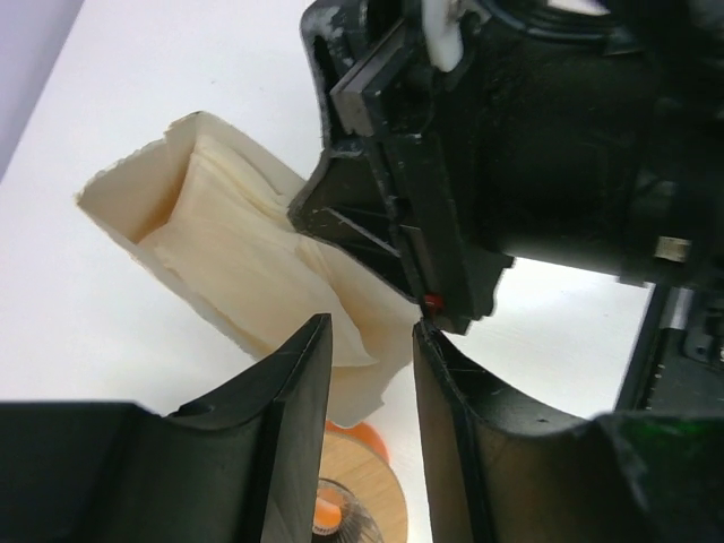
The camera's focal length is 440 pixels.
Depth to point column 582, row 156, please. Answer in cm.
Somewhere near 8.9 cm.
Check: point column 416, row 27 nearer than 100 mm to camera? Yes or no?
yes
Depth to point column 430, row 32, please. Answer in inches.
3.2 in from the camera.
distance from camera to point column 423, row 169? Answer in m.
That's 0.092 m.
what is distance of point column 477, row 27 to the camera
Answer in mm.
Estimated at 90 mm.
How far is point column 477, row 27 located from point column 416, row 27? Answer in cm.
I get 1.6 cm.
